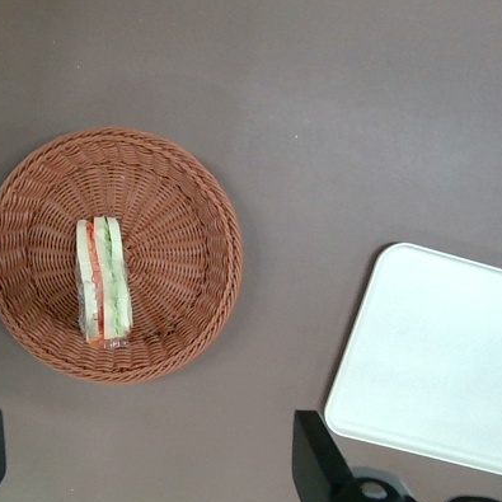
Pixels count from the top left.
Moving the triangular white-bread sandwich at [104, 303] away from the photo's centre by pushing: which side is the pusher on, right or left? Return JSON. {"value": "right"}
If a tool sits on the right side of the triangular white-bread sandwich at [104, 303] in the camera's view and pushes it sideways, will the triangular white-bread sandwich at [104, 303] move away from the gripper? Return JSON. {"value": "yes"}
